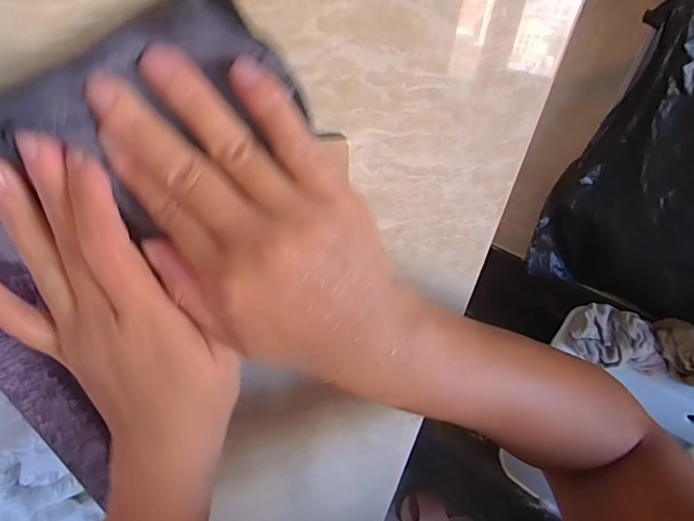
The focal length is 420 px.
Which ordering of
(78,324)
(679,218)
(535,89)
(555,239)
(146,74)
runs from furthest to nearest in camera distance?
(555,239) > (679,218) > (535,89) > (78,324) > (146,74)

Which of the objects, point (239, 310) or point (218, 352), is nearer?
point (239, 310)

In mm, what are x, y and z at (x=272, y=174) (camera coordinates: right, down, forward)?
(-29, -34, 167)

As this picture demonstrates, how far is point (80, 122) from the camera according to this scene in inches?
6.31

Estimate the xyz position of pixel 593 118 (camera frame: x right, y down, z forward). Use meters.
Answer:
(0.455, -0.263, 0.783)

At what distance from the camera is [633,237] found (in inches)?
32.64

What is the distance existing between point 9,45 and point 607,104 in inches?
34.36

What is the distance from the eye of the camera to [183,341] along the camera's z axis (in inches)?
7.27

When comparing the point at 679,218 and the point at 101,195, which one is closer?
the point at 101,195

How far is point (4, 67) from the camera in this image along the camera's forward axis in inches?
6.17

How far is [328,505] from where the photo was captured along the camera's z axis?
1.225m

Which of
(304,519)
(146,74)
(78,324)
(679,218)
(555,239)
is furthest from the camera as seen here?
(304,519)

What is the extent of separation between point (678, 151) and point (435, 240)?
0.713 meters

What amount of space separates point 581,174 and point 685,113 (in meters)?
0.182

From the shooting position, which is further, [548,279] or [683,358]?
[548,279]

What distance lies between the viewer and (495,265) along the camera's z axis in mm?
1039

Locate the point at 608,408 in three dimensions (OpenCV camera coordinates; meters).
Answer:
(0.163, 0.092, 0.264)

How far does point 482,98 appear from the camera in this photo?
0.698 feet

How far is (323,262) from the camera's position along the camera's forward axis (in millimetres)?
171

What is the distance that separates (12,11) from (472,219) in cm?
23.7

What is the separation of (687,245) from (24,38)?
0.958m

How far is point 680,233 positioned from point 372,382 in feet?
2.745

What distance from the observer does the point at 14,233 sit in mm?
175
